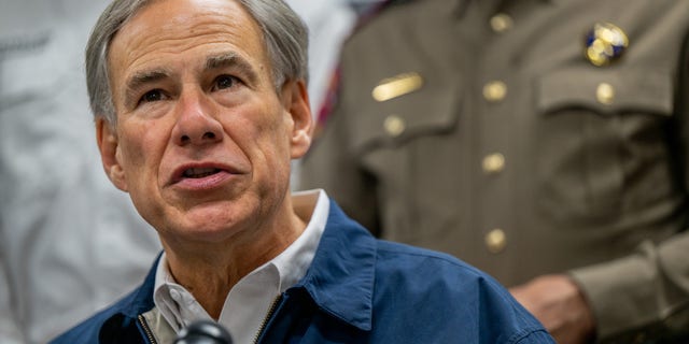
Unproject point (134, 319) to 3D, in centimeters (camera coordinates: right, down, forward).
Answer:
(-38, 27, 221)

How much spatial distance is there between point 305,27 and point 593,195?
911mm

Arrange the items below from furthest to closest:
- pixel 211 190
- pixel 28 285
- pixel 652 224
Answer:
pixel 28 285 > pixel 652 224 > pixel 211 190

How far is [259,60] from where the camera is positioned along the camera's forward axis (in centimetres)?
214

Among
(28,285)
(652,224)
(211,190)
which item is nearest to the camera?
(211,190)

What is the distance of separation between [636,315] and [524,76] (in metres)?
0.64

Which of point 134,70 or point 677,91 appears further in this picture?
point 677,91

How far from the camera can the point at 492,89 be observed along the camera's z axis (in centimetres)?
301

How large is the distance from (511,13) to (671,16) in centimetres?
40

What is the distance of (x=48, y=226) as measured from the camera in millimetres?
3414

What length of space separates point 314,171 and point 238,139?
4.20 ft

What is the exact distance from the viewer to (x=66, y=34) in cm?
359

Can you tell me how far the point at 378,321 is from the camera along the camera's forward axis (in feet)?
6.67

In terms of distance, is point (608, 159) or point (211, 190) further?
point (608, 159)

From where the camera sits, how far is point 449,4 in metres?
3.17

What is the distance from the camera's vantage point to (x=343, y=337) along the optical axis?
2020mm

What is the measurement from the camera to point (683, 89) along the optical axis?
282 cm

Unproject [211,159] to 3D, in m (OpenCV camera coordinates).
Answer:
(-0.22, -0.02, 2.00)

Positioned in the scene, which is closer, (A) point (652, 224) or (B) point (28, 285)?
(A) point (652, 224)

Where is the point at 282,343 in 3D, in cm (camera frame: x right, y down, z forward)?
(-10, 29, 203)

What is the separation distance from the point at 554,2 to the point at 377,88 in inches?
20.7

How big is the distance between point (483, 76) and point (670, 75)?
0.46 metres

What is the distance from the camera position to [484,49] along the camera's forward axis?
121 inches
